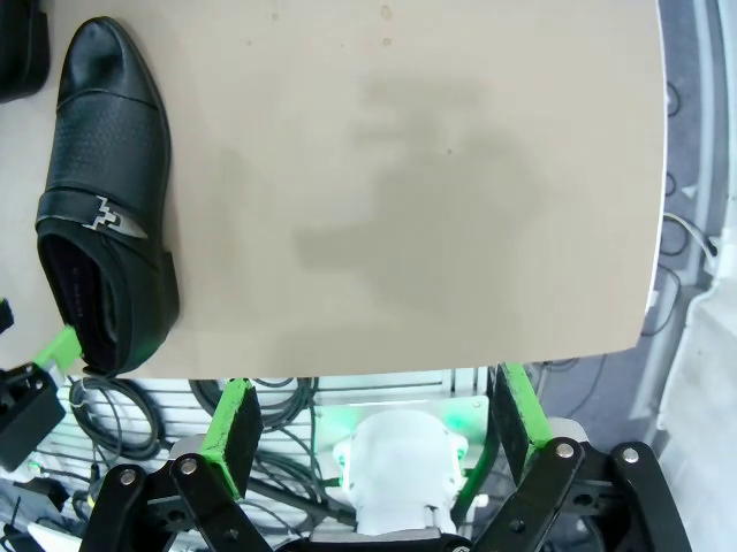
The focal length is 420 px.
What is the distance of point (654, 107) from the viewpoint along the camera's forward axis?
255 millimetres

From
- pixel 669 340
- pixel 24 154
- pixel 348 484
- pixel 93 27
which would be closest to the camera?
pixel 93 27

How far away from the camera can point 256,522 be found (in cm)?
65.6

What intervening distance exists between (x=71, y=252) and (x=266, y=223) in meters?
0.15

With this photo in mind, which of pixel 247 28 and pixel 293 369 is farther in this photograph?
pixel 293 369

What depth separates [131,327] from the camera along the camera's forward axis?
25.9 cm

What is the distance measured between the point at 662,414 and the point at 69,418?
6.294 feet

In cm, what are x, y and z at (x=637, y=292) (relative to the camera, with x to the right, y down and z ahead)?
(23.7, 0.4, 31.8)

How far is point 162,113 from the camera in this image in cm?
26.7

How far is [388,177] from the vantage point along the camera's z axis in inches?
11.41

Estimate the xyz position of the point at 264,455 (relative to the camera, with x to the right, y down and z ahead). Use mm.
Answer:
(-160, 254, 585)

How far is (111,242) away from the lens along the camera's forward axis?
238mm

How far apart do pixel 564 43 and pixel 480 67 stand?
0.07m

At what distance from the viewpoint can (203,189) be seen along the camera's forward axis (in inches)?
11.63

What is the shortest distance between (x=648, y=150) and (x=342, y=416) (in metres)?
0.47

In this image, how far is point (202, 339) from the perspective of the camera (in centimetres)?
34.7

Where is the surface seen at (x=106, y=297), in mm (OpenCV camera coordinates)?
(-197, 6, 270)

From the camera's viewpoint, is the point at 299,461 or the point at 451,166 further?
the point at 299,461

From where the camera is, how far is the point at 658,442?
1.45 meters

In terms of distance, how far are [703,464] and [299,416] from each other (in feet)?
4.93

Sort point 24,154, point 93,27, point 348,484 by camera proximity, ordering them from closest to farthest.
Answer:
point 93,27
point 24,154
point 348,484

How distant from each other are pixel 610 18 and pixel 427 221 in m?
0.22
